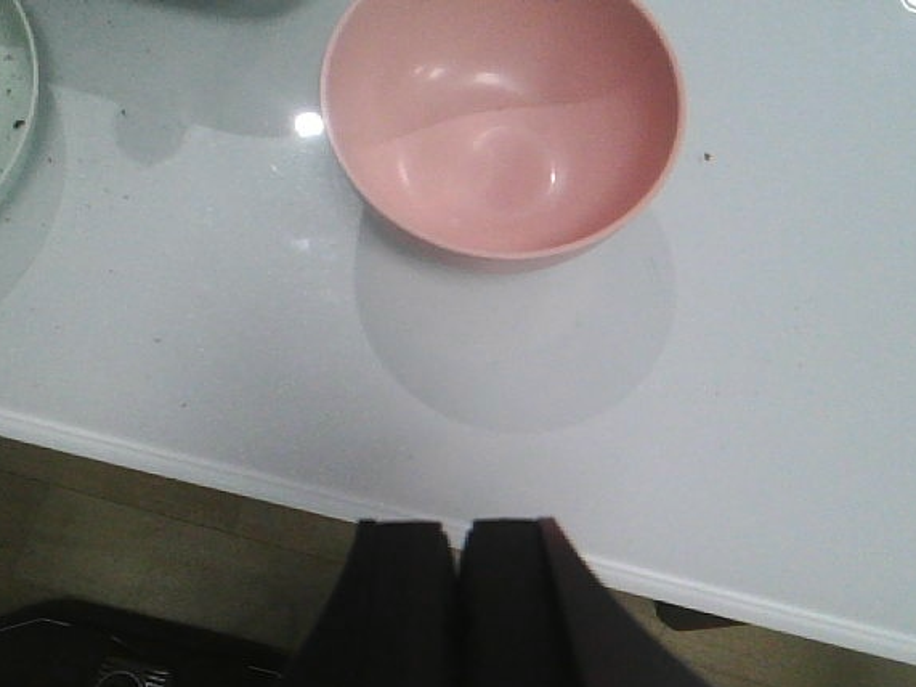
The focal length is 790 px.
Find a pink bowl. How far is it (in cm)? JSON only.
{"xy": [506, 129], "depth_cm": 34.3}
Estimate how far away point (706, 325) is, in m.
0.334
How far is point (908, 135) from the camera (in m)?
0.367
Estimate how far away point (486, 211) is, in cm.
32.9
